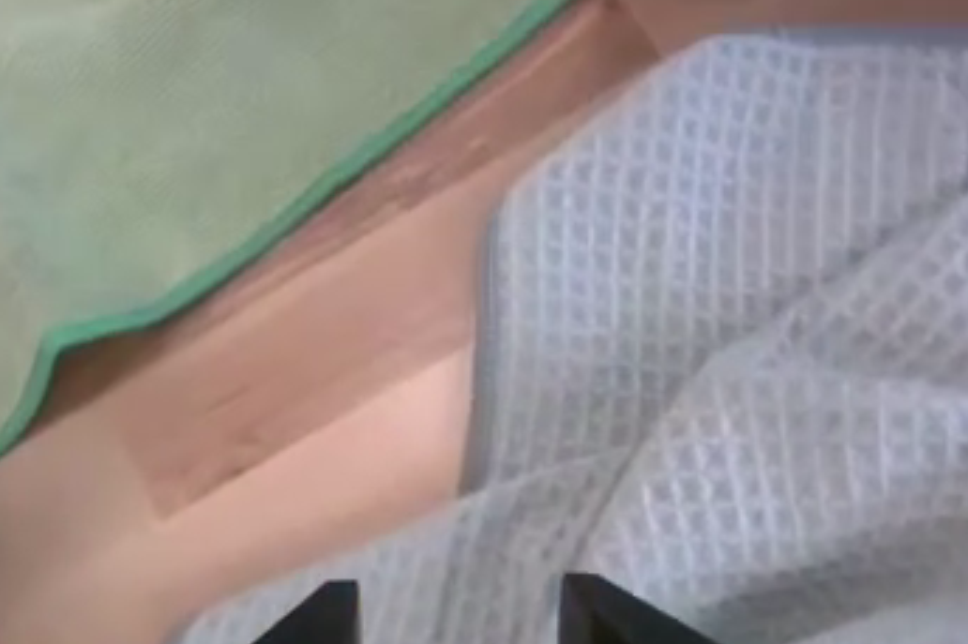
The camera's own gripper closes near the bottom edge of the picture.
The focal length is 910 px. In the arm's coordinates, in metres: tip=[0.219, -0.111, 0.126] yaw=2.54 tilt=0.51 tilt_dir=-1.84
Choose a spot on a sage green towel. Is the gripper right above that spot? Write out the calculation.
Sage green towel: at (46, 122)
Going straight down, the gripper lands at: (505, 598)
Error right in the picture: about -0.145 m
Error up in the picture: about 0.154 m
Picture right, in the arm's axes = (cos(yaw), sin(yaw)) = (cos(2.54), sin(2.54)) = (-0.824, 0.566)
Picture up, in the arm's axes = (-sin(yaw), cos(yaw)) = (-0.566, -0.824)
Move = error right * picture right + error up * picture up = -0.145 * (-0.824, 0.566) + 0.154 * (-0.566, -0.824) = (0.032, -0.209) m
New position = tip + move = (0.219, -0.111) + (0.032, -0.209) = (0.251, -0.320) m
Length of the move = sqrt(0.032^2 + (-0.209)^2) = 0.211 m
Lined up (within 0.02 m)? 0.211 >= 0.02, so no
